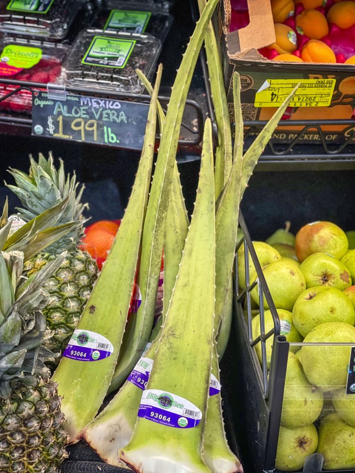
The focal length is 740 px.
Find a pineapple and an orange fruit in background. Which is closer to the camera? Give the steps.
Pineapple: at (76, 260), depth ~ 96.7 cm
Orange fruit in background: at (99, 239), depth ~ 112.1 cm
Comparison: 96.7 < 112.1
Closer to the camera: pineapple
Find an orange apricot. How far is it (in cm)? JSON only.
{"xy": [317, 52], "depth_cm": 106.0}
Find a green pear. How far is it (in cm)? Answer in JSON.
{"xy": [299, 397], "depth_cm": 82.8}
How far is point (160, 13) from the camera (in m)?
1.37
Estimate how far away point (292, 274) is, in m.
0.94
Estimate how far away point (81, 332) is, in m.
0.90
